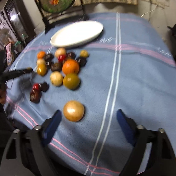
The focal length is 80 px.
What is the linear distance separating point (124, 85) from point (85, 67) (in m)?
0.121

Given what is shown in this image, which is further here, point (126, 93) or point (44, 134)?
point (126, 93)

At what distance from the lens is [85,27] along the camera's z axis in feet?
1.217

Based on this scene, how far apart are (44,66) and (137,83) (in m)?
0.294

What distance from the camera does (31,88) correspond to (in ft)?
0.828

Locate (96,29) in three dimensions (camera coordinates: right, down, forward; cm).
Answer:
(3.8, -28.1, 32.6)

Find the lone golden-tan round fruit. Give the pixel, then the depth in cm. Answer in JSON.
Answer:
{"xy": [74, 111], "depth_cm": 16.0}

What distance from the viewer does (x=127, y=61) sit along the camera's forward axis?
0.209m

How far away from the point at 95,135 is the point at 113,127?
40 mm

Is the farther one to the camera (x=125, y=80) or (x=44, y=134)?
(x=125, y=80)

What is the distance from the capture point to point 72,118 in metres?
0.158

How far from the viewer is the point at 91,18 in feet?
1.487

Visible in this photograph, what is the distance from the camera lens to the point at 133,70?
0.631 feet

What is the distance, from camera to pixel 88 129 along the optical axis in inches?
6.29

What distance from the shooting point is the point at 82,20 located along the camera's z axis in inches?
18.85

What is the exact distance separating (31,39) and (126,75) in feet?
6.226

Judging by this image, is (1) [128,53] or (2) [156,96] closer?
(2) [156,96]

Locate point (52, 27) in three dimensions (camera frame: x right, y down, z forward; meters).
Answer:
(-0.316, -0.534, 0.536)
